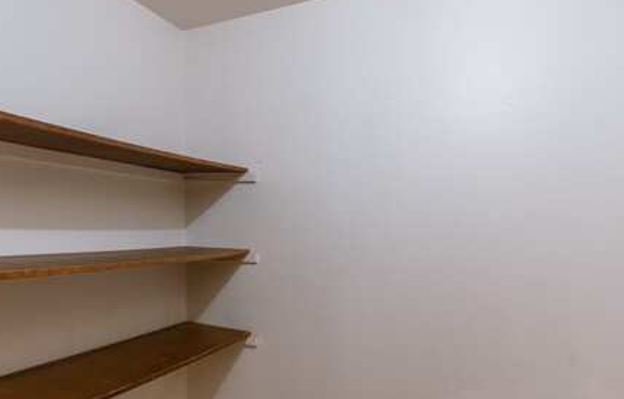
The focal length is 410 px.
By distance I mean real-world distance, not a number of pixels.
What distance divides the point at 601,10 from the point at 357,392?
158 centimetres

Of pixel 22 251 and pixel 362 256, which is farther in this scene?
pixel 362 256

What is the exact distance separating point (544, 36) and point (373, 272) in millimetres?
1007

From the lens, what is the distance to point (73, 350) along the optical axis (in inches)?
56.2

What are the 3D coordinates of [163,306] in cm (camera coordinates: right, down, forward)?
(-69, 50, 185)

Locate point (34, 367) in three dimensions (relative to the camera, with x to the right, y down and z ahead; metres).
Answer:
(-0.92, 0.56, 1.29)

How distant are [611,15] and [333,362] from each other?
155 cm

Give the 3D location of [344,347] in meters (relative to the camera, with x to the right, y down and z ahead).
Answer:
(0.13, 0.61, 1.62)

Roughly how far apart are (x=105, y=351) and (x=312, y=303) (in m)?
0.83

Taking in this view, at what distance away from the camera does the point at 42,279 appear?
53.0 inches

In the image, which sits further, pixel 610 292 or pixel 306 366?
pixel 306 366

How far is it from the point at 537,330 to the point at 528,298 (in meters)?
0.11

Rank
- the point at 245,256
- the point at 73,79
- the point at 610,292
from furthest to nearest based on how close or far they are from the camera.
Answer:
the point at 245,256 → the point at 73,79 → the point at 610,292

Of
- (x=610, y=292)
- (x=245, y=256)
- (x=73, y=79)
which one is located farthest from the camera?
(x=245, y=256)

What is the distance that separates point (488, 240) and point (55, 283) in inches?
60.0

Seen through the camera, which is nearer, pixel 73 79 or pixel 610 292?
pixel 610 292

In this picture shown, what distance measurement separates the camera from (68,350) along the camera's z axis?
1.41 metres

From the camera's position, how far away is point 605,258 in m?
1.30

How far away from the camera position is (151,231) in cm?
181

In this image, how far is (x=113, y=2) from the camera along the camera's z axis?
5.64 ft

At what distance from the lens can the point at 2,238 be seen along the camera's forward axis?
125 cm

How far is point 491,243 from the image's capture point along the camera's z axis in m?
1.45

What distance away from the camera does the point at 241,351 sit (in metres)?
1.81
